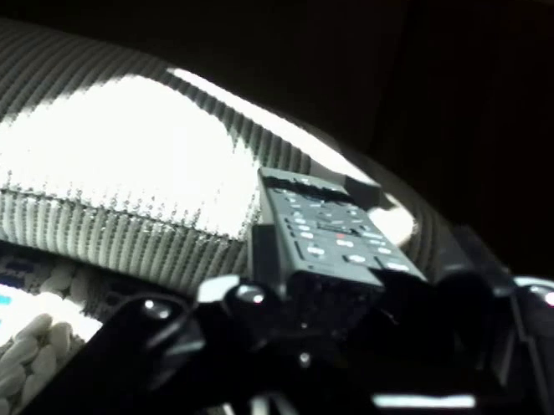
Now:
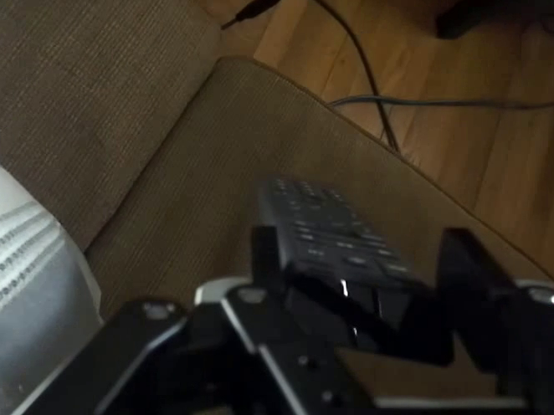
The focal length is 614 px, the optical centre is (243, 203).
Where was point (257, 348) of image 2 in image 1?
on the gripper
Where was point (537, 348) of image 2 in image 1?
on the gripper
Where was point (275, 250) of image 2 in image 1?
on the gripper
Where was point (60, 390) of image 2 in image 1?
on the gripper
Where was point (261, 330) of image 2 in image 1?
on the gripper
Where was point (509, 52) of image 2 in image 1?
out of view
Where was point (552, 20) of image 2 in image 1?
out of view
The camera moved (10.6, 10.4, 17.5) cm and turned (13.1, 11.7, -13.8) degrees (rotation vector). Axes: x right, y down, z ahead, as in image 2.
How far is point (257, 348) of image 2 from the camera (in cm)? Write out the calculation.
In image 1: it moves with the camera, so can't triangulate
Depth by eye ~ 10.2 cm
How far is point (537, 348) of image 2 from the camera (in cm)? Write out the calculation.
In image 1: it moves with the camera, so can't triangulate
Depth by eye ~ 10.1 cm
